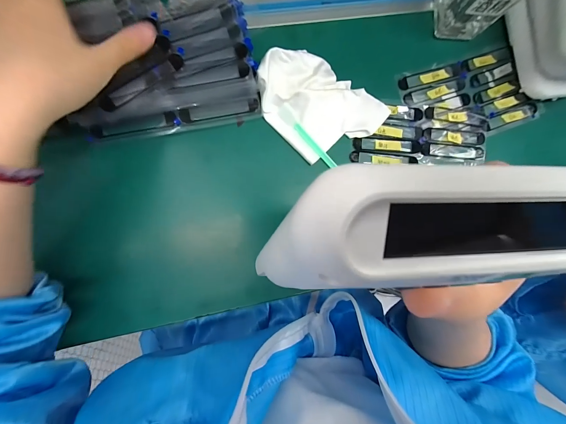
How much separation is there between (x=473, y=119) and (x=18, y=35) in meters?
0.428

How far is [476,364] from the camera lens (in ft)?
0.819

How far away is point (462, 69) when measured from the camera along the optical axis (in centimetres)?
31.7

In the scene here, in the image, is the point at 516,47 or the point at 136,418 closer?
the point at 136,418

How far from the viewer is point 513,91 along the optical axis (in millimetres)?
319

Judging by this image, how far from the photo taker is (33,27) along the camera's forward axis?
7.10 inches

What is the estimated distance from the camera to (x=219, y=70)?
245mm

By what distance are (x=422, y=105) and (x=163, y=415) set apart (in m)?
0.380

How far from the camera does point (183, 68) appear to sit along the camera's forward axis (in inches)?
9.34

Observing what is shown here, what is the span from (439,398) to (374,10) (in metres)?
0.390

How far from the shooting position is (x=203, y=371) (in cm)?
20.4

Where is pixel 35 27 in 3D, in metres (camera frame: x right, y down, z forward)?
(-0.169, -0.126, 0.181)

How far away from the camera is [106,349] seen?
514 millimetres

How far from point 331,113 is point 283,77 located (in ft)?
0.209

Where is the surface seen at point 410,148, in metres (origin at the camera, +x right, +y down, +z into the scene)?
(0.148, -0.074, 0.306)

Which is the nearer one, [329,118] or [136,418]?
[136,418]

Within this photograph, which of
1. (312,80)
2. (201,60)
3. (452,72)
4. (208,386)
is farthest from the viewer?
(452,72)

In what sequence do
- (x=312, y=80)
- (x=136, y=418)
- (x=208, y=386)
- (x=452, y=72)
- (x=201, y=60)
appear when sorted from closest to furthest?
(x=136, y=418), (x=208, y=386), (x=201, y=60), (x=312, y=80), (x=452, y=72)

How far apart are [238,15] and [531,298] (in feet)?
1.591

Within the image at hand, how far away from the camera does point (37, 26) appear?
0.181m

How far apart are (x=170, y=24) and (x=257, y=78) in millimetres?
86

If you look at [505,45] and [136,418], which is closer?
[136,418]

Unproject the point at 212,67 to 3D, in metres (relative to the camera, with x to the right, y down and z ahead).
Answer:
(-0.065, -0.133, 0.243)
